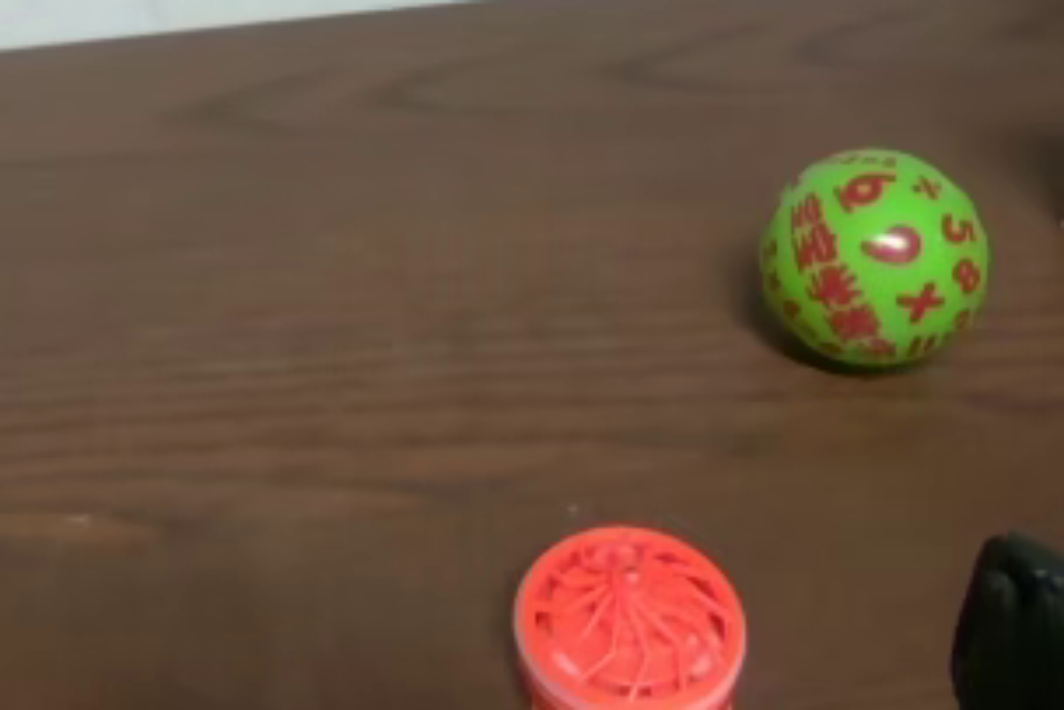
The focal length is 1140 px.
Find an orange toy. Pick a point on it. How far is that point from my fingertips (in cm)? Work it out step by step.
Where the fingertips would meet: at (388, 596), depth ≈ 9.5 cm
Orange toy: at (628, 610), depth ≈ 25.9 cm
Ahead = object depth - fingertip depth = 25.9 - 9.5 = 16.4 cm
Right of the fingertips ≈ 5.3 cm
Down from the fingertips ≈ 6.1 cm
Distance = √(ahead² + right² + down²) = √(16.4² + 5.3² + 6.1²) = 18.3 cm
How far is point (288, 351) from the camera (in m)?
0.38
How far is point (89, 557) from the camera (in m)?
0.31
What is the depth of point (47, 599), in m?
0.30
